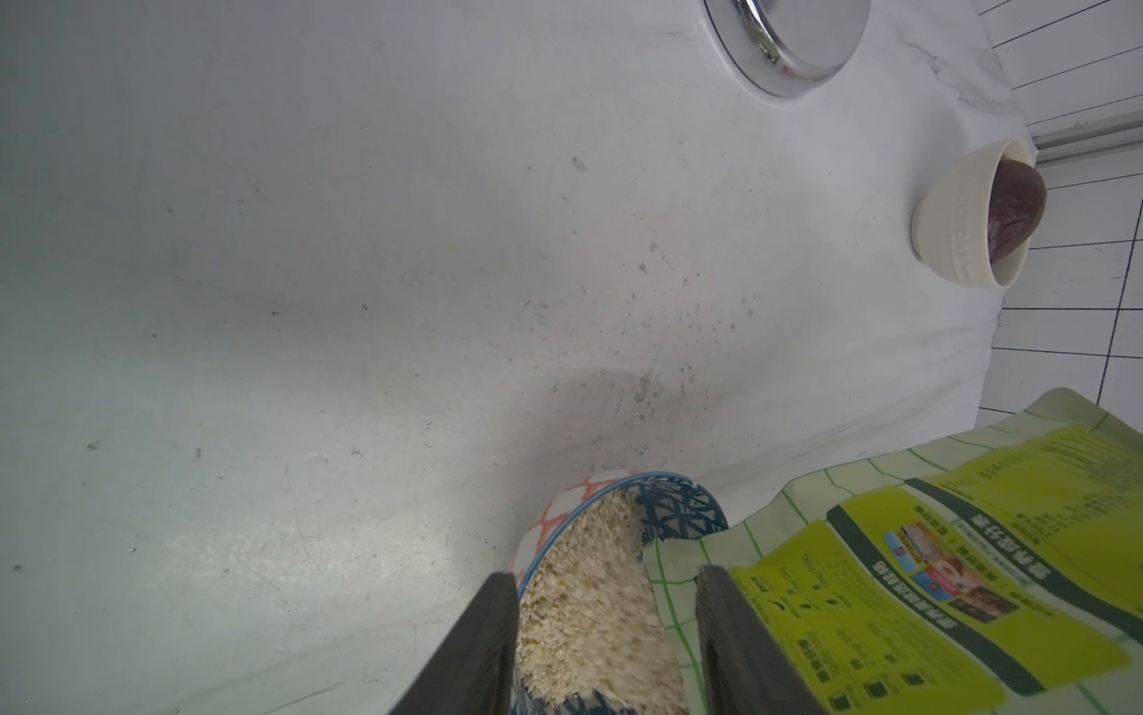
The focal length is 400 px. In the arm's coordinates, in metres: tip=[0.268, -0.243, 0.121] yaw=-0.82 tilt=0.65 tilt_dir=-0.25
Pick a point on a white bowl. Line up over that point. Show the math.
White bowl: pixel (950, 214)
Spot straight below the gripper: (467, 452)
Error right in the image ≈ 0.379 m
Error up in the image ≈ 0.126 m
Image right, in the arm's axes = (cos(yaw), sin(yaw)) = (cos(-0.82), sin(-0.82)) = (0.682, -0.731)
Image up, in the arm's axes = (-sin(yaw), cos(yaw)) = (0.731, 0.682)
Move = error right · image right + error up · image up = 0.379 · (0.682, -0.731) + 0.126 · (0.731, 0.682) = (0.351, -0.191) m
Target = tip + move = (0.268, -0.243) + (0.351, -0.191) = (0.619, -0.434) m
Distance to move = √(0.351² + (-0.191)²) = 0.400 m
Lined up before the move (within 0.02 m)? 0.400 ≥ 0.02, so no
